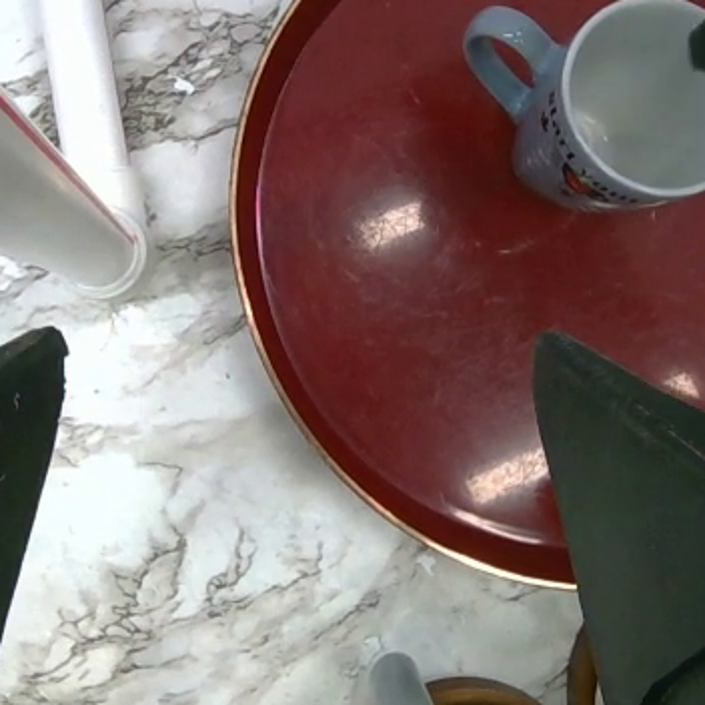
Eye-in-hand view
Question: Approach-axis distance from fingertips to the pale grey mug seen at 627,129, please.
A: 151mm
B: 218mm
C: 314mm
Answer: A

Question: Which way is the pale grey mug seen at 627,129, left or right of the gripper jaws?
A: right
B: left
Answer: A

